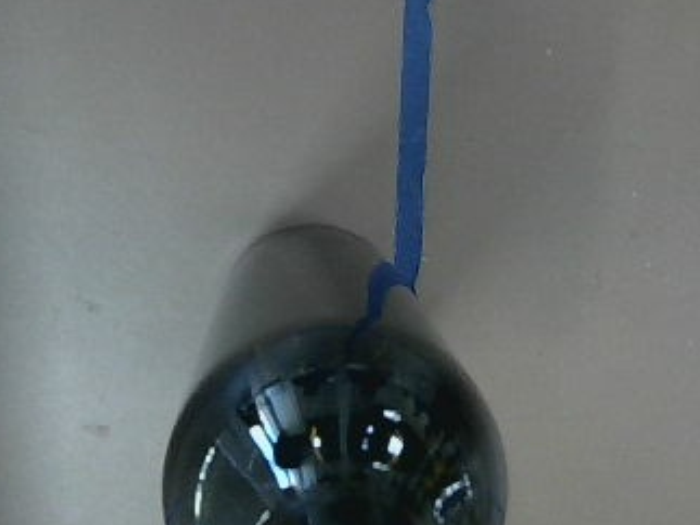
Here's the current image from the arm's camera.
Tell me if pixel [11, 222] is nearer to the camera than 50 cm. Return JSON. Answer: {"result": true}
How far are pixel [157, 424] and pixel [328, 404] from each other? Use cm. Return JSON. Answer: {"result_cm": 18.2}
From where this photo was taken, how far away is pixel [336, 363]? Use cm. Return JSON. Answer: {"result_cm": 20.0}
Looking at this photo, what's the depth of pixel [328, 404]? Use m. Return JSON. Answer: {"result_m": 0.193}
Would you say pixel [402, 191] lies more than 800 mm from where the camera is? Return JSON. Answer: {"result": false}
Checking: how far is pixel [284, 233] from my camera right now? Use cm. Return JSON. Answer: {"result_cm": 34.2}
